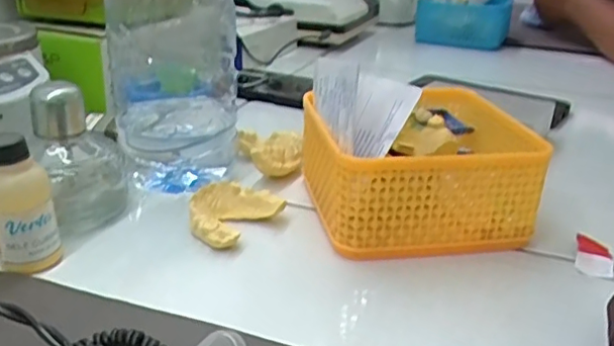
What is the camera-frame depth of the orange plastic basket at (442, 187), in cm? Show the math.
Edges: (302, 171), (547, 171)
Physical span parallel to the image plane ≈ 16.1 cm
Apparent span = 547 − 302 = 245 px
Focal length ≈ 600 px
Distance = focal length × physical span / apparent span = 600 × 16.1 / 245 = 39.4 cm
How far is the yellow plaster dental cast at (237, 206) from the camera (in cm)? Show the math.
Edges: (188, 205), (285, 205)
Physical span parallel to the image plane ≈ 6.0 cm
Apparent span = 285 − 188 = 97 px
Distance = focal length × physical span / apparent span = 600 × 6.0 / 97 = 37.1 cm
